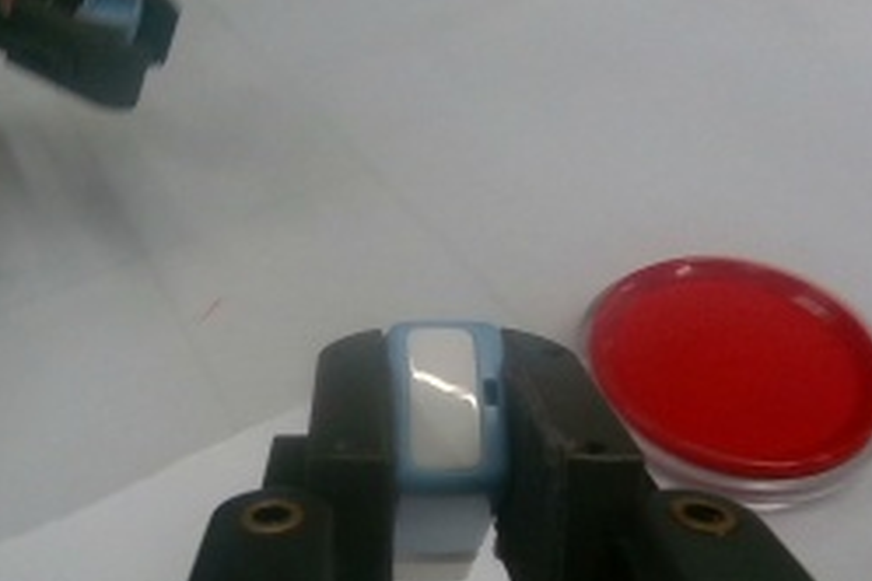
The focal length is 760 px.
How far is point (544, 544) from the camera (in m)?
0.077
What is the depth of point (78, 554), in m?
0.193
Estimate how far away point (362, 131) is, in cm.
31.2
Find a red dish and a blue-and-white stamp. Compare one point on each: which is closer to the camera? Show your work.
Red dish: at (740, 362), depth ≈ 20.0 cm
Blue-and-white stamp: at (439, 393), depth ≈ 9.3 cm
Compare the depths: 9.3 < 20.0
Answer: blue-and-white stamp
